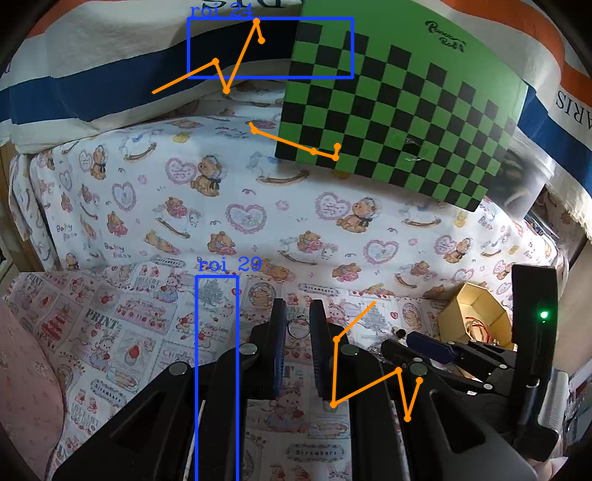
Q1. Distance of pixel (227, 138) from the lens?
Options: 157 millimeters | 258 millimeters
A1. 157 millimeters

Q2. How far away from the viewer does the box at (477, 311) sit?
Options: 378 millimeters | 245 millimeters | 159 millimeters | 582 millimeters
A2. 245 millimeters

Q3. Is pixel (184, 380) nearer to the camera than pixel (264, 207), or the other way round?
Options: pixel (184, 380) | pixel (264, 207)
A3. pixel (184, 380)

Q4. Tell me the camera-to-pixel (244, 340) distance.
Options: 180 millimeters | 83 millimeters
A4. 180 millimeters

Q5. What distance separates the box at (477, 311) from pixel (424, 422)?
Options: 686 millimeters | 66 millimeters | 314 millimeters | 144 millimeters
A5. 314 millimeters

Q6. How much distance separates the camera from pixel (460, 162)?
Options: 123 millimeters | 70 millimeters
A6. 123 millimeters

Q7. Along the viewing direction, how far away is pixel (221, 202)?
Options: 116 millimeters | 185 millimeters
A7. 185 millimeters

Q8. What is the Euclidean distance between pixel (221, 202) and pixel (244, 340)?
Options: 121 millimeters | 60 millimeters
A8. 121 millimeters

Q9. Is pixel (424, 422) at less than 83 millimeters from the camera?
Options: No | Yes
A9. Yes

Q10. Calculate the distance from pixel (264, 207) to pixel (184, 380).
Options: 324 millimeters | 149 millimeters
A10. 149 millimeters

